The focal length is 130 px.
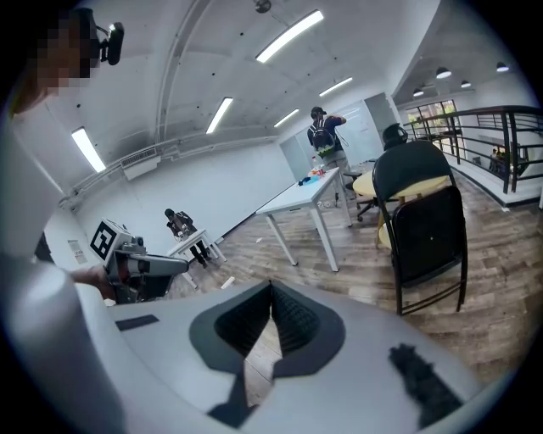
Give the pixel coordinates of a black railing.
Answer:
(507, 143)

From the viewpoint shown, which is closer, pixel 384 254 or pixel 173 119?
pixel 384 254

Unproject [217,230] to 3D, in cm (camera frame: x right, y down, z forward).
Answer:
(-175.6, 35.5, 376.4)

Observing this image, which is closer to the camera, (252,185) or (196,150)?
(196,150)

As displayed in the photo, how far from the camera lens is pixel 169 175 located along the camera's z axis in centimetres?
296.7

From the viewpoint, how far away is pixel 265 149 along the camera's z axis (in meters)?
5.374

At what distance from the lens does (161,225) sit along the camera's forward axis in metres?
2.767

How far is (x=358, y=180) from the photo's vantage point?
786mm

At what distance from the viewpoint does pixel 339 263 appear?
44.32 inches

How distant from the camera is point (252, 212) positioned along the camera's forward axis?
4628 mm

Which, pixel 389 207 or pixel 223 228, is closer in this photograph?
pixel 389 207

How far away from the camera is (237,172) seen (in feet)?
14.400

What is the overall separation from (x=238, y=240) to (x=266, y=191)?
273.4cm

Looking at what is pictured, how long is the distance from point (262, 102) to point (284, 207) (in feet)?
16.205

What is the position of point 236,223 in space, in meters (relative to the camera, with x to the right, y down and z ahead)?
(-1.273, 0.156, 4.188)

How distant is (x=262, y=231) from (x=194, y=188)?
2.520 metres

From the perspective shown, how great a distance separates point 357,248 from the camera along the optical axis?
1154 millimetres

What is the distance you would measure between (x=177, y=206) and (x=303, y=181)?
352.1 centimetres
